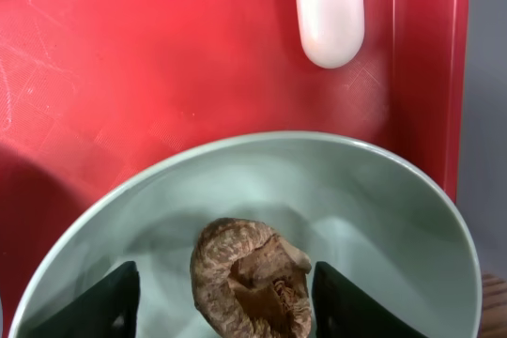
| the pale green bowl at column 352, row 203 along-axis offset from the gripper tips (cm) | 2 |
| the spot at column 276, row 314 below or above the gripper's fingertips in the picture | below |
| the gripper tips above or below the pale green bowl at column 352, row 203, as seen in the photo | below |
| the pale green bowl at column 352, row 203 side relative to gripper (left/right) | right |
